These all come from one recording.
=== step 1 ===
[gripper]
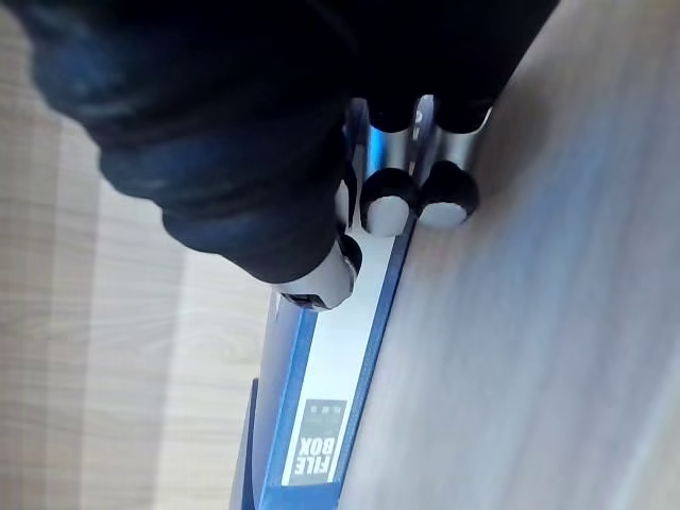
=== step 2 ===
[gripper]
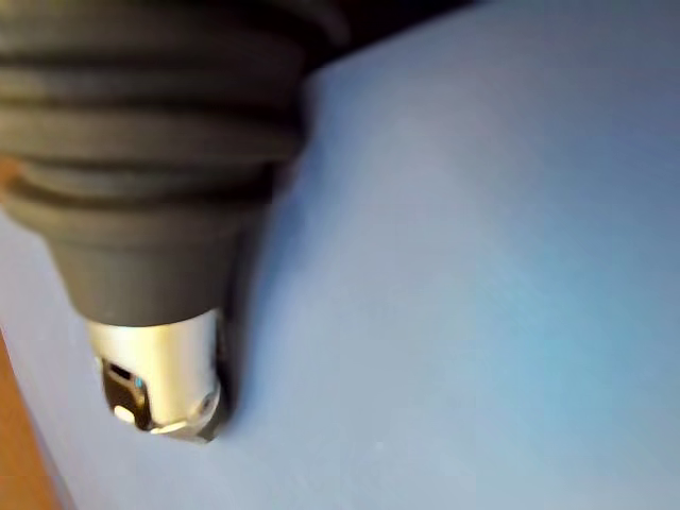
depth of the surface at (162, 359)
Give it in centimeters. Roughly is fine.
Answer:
It's 13 cm away.
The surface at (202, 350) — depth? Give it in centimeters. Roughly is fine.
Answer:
I'd say 15 cm.
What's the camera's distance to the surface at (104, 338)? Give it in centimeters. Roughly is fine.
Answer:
Somewhere near 11 cm.
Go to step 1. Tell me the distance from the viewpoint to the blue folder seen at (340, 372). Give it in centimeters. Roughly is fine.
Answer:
Roughly 18 cm.
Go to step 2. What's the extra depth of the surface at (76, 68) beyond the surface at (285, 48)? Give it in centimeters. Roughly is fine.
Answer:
I'd say 2 cm.
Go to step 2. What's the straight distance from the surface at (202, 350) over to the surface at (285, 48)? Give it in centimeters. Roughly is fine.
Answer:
About 13 cm.
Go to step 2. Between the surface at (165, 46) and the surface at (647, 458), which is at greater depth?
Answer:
The surface at (647, 458), by depth.
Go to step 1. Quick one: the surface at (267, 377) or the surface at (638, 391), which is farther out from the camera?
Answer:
The more distant is the surface at (267, 377).
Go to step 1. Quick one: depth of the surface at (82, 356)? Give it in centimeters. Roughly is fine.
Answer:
Looks like 35 cm.
